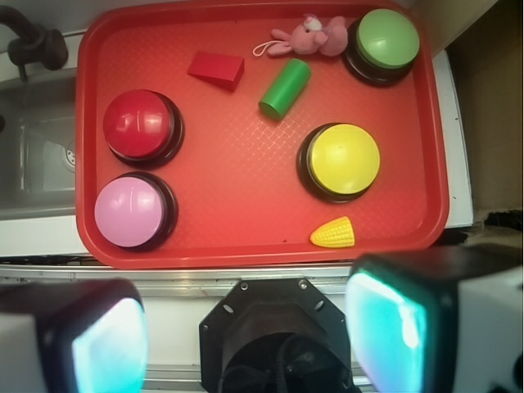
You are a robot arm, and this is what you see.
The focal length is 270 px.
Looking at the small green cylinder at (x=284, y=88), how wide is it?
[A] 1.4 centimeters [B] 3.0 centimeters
[B] 3.0 centimeters
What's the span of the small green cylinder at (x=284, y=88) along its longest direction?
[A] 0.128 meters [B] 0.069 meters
[B] 0.069 meters
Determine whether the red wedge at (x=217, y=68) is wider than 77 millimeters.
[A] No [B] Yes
[A] No
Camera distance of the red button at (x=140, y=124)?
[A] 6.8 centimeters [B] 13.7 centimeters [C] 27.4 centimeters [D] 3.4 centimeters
[C] 27.4 centimeters
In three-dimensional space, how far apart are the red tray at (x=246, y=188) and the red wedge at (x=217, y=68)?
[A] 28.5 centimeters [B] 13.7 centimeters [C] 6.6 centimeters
[B] 13.7 centimeters
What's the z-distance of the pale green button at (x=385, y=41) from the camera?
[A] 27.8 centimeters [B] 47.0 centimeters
[A] 27.8 centimeters
